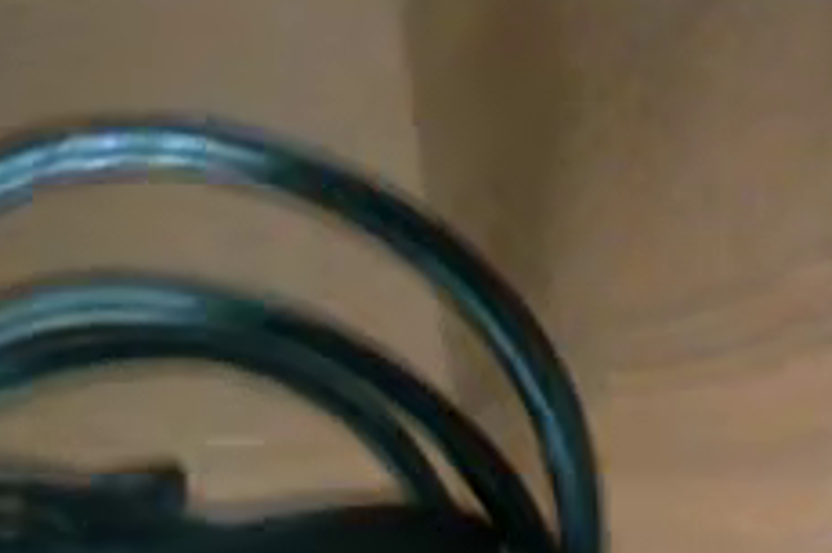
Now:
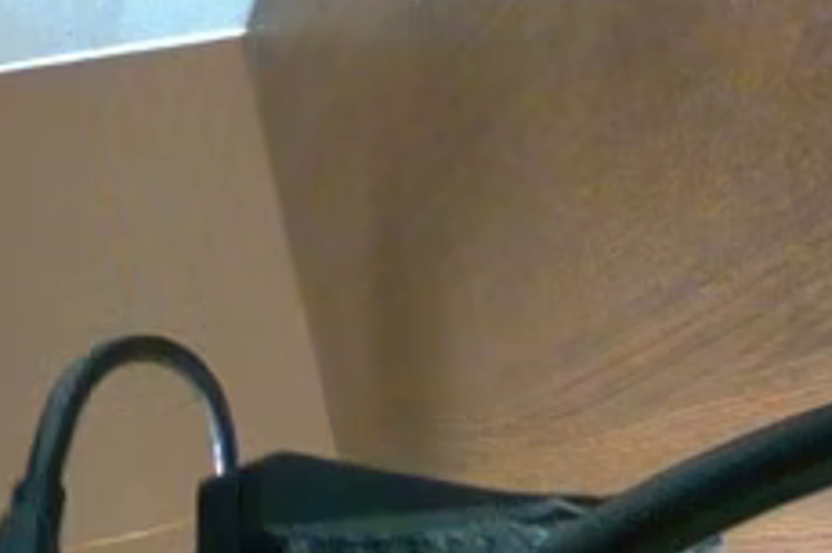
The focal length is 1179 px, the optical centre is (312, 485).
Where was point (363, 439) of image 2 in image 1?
[475, 367]
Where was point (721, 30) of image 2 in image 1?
out of view
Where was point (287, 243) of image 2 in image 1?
[416, 160]
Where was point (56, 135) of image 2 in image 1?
[192, 27]
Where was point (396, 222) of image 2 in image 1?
[540, 146]
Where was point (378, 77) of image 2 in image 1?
out of view
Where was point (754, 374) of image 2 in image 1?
out of view
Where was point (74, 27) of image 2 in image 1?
out of view
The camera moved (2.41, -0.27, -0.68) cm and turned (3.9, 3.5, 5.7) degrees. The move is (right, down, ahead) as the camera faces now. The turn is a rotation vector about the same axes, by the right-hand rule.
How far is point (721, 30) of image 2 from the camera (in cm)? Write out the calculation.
Match in image 1: out of view, so can't triangulate
Depth by eye ≈ 39.5 cm
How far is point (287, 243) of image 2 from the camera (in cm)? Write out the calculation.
Match in image 1: (416, 160)
Lens distortion: small
Without the rotation = (416, 160) rotated by (-3.9, -3.5, -5.7) degrees = (315, 241)
Parallax in x = 315 − 287 = 28 px
Pixels from centre = 315 − 312 = 3 px
Depth = (focal length × move right − pixels from centre × move ahead) / parallax = (1179 × 2.41 − 3 × (-0.68)) / 28 = (2841.39 − (-2.04)) / 28 = 2843.43 / 28 = 101.6 cm
